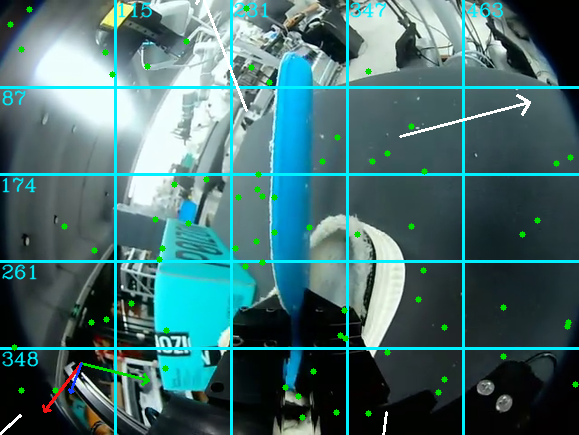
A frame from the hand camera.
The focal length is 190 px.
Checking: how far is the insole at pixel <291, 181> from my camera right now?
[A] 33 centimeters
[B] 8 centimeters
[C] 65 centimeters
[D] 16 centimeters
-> [B] 8 centimeters
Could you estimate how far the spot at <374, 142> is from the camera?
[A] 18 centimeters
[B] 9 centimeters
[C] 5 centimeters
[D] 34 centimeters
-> [A] 18 centimeters
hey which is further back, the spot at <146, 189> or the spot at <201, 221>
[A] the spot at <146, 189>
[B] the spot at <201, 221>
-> [A] the spot at <146, 189>
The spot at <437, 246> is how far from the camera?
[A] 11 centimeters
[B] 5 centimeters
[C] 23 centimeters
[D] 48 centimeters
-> [A] 11 centimeters
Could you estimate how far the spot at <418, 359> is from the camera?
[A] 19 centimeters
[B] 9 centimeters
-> [B] 9 centimeters
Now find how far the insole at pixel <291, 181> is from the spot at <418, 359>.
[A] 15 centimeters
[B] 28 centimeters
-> [A] 15 centimeters
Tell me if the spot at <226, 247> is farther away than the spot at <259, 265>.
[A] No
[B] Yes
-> [B] Yes
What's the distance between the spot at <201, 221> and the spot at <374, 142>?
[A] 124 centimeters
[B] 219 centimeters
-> [A] 124 centimeters
